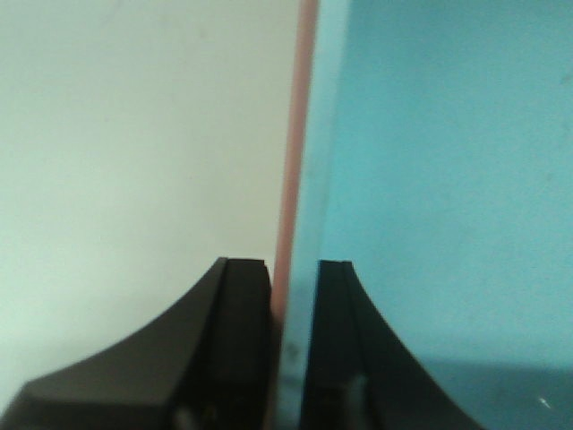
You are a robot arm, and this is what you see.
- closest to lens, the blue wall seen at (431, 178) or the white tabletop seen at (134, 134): blue wall
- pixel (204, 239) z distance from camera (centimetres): 25
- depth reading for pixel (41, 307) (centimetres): 23
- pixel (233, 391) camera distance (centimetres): 7
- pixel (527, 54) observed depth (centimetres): 18
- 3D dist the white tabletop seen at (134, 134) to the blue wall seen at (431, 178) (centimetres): 15
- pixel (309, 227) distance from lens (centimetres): 9
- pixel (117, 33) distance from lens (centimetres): 24
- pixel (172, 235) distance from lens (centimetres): 24
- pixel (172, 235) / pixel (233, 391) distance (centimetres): 18
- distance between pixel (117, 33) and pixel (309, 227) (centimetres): 20
